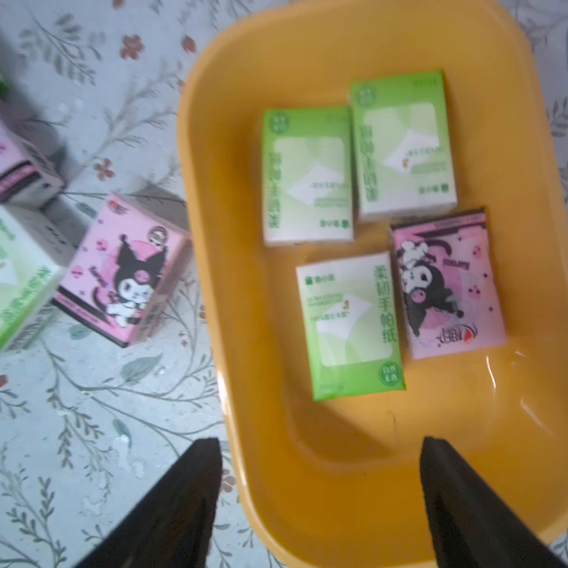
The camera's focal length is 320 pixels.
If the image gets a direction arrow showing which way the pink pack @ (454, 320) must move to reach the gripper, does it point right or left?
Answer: left
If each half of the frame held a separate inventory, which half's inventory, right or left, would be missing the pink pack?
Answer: left
